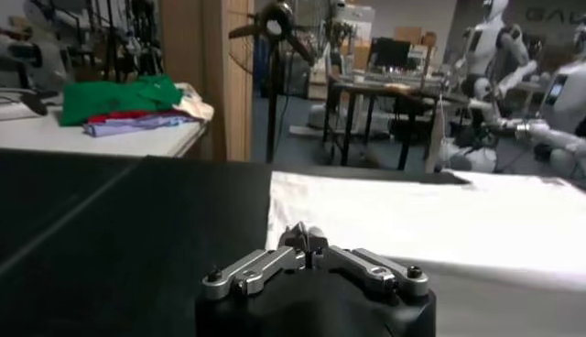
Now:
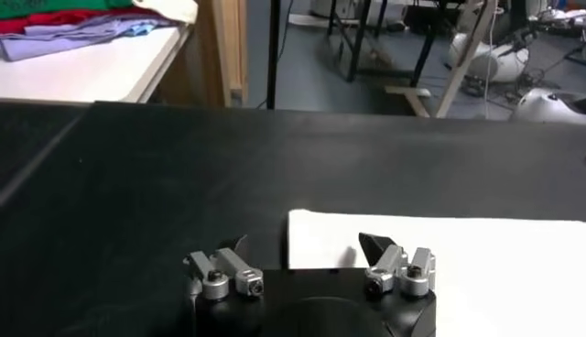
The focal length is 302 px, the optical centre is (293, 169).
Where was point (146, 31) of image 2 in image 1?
[178, 123]
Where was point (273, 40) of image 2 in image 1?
[270, 139]
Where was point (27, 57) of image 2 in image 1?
[106, 134]
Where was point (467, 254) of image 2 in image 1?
[359, 222]
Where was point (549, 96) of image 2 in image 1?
hidden
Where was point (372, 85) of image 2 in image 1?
hidden
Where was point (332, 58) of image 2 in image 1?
[326, 158]
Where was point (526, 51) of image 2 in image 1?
[492, 152]
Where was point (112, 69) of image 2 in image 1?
[156, 142]
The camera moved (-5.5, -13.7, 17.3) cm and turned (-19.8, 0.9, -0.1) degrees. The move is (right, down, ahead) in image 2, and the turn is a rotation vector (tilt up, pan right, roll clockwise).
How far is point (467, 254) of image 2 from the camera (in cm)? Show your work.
In image 1: (359, 222)
Lens distortion: small
With the camera's turn undone = (359, 222) rotated by (19.8, -0.9, 0.1) degrees = (354, 117)
Parallax in y = 117 - 254 = -137 px
Pixels from centre = 117 - 169 = -52 px
Depth = (focal length * move down - pixels from centre * move ahead) / parallax = (302 * (-13.7) - (-52) * 17.3) / (-137) = (-4137.4 - (-899.6)) / (-137) = -3237.8 / (-137) = 23.6 cm
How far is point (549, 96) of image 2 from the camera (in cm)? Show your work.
In image 1: hidden, so can't triangulate
Depth ≈ 165.7 cm
